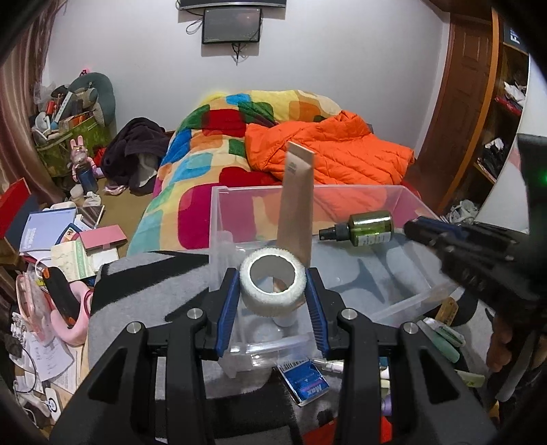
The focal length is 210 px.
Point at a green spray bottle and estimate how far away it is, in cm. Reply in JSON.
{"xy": [362, 228], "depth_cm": 23.8}
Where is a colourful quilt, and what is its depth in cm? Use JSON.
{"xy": [205, 164], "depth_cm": 54.8}
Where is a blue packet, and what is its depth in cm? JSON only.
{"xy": [304, 380], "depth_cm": 13.0}
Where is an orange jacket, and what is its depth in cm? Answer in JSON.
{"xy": [335, 151], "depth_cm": 51.5}
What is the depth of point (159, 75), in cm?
111.2
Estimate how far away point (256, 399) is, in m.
0.12
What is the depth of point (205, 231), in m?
0.36
